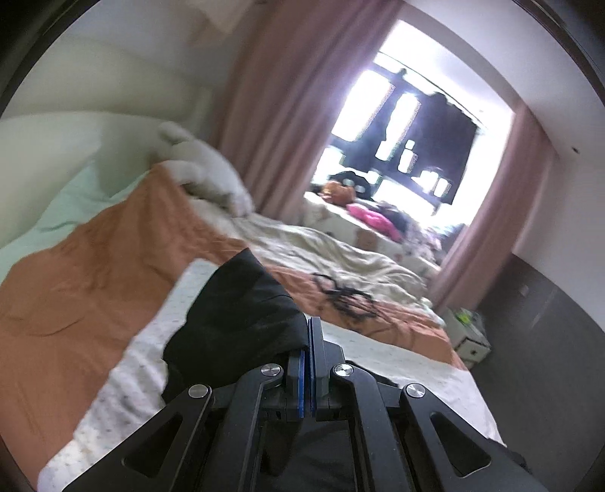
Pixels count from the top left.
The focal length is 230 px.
Looking at this photo, what's the depth of the crumpled cream blanket at (340, 254)? Report lengths in centimeters.
approx. 119.4 centimeters

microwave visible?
nope

Locate the grey plush toy with one point.
(203, 167)

is the camera less than 31 centimeters away from the surface at (165, 146)
nope

